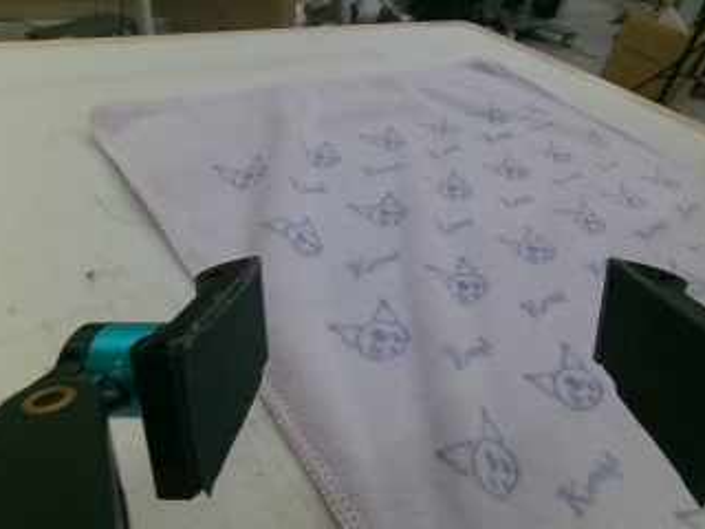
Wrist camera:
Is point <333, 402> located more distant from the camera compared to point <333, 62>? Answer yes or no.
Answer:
no
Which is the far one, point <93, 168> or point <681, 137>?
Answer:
point <681, 137>
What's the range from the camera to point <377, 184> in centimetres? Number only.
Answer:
26.7
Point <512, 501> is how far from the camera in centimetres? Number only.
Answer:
14.1
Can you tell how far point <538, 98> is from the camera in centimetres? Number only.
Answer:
42.4
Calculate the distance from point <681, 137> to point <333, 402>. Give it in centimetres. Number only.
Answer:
42.1
